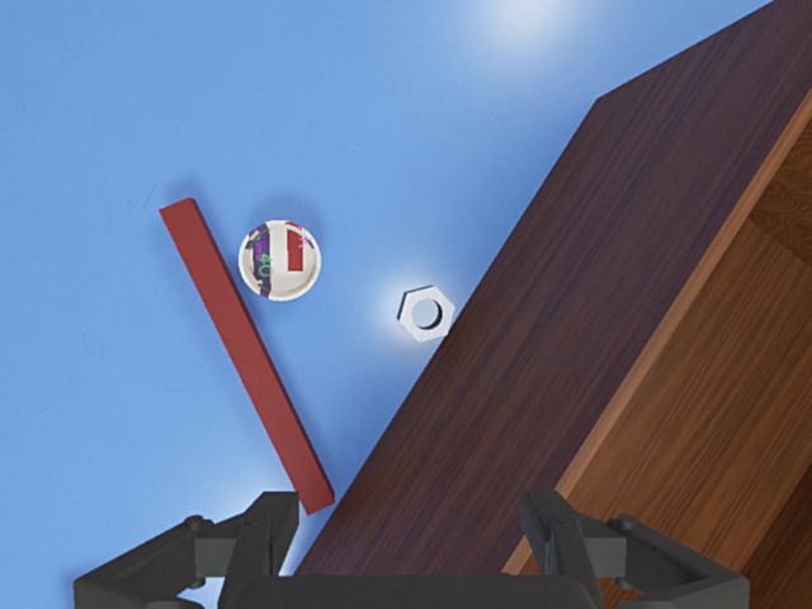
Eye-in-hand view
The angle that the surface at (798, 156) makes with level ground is 90 degrees.
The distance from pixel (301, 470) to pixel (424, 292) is 13.7 centimeters.
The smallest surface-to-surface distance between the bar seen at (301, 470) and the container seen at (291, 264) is 0.9 centimeters.
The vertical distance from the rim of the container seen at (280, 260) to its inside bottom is 1.5 centimeters.
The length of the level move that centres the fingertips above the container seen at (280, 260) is 8.4 centimeters.
